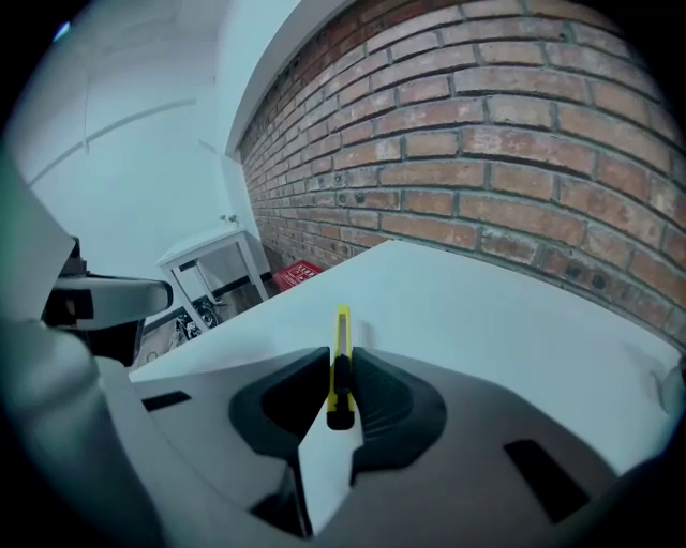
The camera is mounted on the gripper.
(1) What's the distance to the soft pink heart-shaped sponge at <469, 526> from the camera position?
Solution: no soft pink heart-shaped sponge visible
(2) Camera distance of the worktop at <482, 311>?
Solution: 6.7 inches
